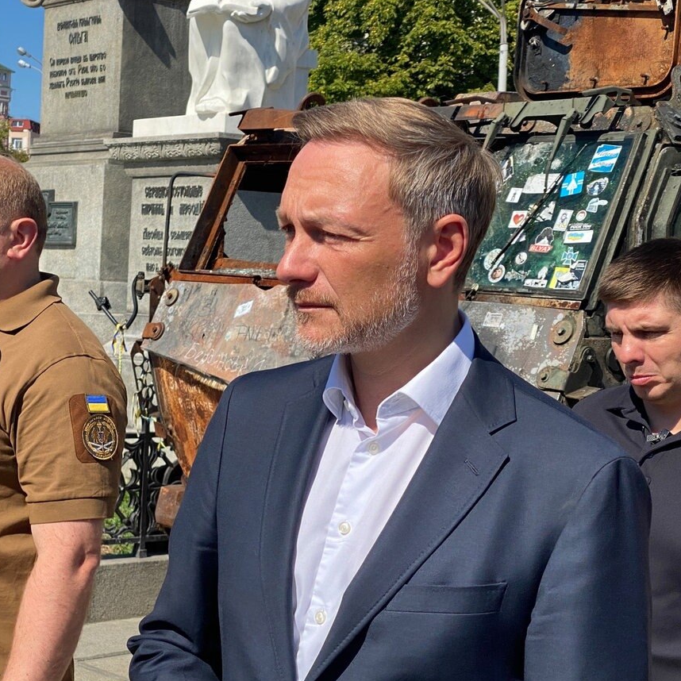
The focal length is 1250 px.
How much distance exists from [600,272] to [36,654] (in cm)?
302

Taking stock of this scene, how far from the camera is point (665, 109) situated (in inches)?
204

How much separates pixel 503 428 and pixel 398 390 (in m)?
0.18

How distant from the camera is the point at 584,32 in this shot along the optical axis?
6.36 metres

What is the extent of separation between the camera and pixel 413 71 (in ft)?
96.5

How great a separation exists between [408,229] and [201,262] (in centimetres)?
452

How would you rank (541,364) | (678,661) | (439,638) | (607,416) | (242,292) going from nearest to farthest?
(439,638) < (678,661) < (607,416) < (541,364) < (242,292)

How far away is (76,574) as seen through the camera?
98.7 inches

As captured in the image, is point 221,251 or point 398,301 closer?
point 398,301

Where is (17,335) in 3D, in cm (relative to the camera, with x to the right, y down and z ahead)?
(-71, -1, 274)

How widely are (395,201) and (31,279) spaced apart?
1314 millimetres

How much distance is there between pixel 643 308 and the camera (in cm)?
306

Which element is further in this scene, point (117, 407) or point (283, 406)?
point (117, 407)

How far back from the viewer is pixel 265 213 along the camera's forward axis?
654 cm

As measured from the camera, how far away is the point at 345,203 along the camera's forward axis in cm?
183

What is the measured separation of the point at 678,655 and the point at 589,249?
2.54 m

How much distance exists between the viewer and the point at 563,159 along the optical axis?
17.4 feet

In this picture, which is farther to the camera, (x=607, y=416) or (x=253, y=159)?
(x=253, y=159)

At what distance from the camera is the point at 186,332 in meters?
5.76

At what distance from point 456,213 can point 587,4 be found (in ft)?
15.8

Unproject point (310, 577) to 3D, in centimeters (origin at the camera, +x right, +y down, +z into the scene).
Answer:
(-4, 34, 181)

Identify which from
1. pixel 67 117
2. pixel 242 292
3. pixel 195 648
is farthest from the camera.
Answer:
pixel 67 117

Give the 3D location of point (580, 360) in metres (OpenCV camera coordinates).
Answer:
(0.87, 0.07, 4.52)
